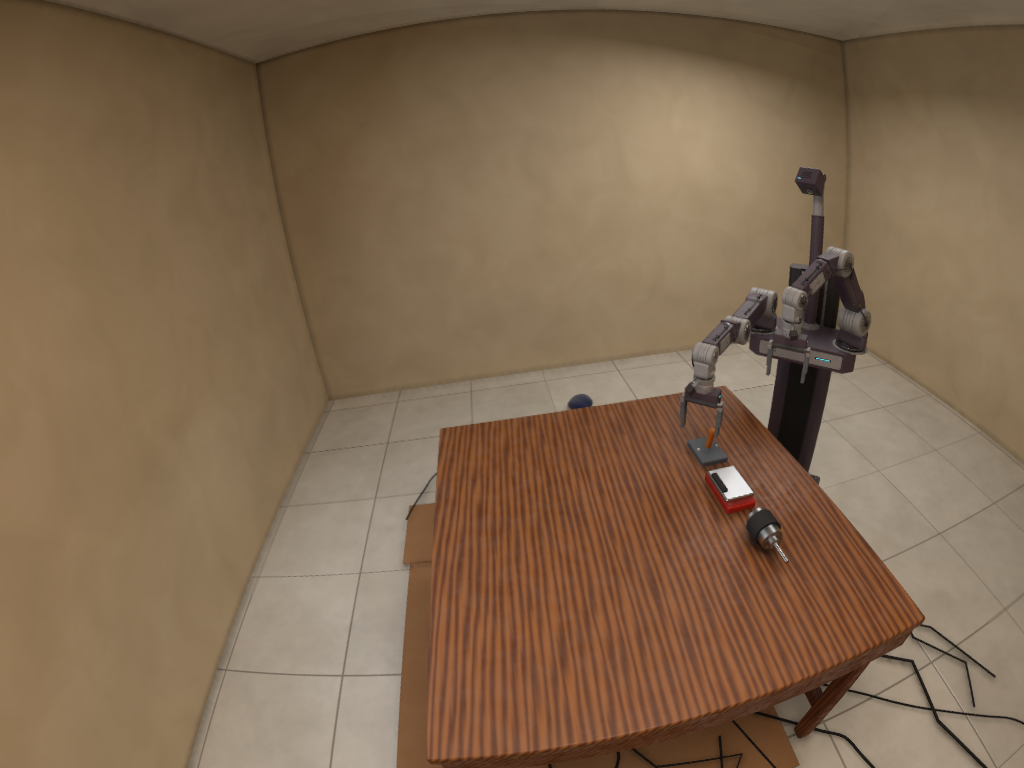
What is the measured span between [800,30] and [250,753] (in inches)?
228.68

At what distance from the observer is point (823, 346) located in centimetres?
152.3

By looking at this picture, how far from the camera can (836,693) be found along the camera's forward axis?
1.00 metres

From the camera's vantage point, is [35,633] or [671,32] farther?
[671,32]

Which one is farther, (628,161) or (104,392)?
(628,161)

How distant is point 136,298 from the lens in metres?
1.59

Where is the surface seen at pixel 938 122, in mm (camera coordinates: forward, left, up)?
(2181, -3130, 1919)

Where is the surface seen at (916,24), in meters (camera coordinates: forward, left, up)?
(1.878, -2.894, 2.572)

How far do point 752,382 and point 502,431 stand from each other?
2466 millimetres

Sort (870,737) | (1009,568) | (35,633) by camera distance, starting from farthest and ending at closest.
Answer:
(1009,568)
(870,737)
(35,633)

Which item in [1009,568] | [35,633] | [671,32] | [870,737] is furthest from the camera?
[671,32]

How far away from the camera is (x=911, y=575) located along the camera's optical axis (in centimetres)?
161.8

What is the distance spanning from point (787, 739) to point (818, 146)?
4.30m

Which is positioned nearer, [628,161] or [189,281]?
[189,281]

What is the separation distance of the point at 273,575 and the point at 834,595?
97.36 inches

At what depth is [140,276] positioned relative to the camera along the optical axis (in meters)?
1.62

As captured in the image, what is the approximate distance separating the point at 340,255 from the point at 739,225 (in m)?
3.23

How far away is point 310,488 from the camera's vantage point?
2.88 m

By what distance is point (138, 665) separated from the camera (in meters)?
1.19

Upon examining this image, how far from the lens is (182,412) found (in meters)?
1.87

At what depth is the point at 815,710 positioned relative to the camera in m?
1.09

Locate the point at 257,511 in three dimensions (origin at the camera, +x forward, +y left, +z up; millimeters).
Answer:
(2433, 1452, -728)

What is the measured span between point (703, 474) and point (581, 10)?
3.27 m
